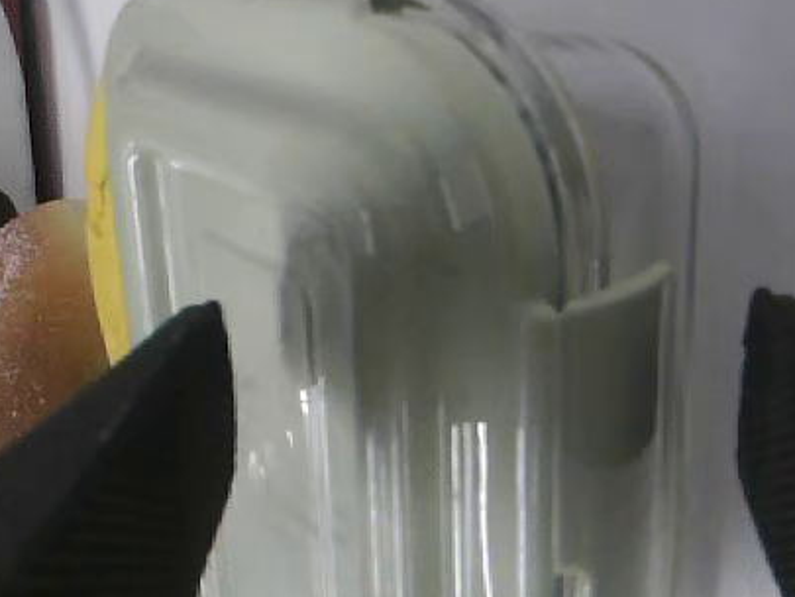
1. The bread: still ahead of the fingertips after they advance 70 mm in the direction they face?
yes
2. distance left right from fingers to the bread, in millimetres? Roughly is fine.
130 mm to the left
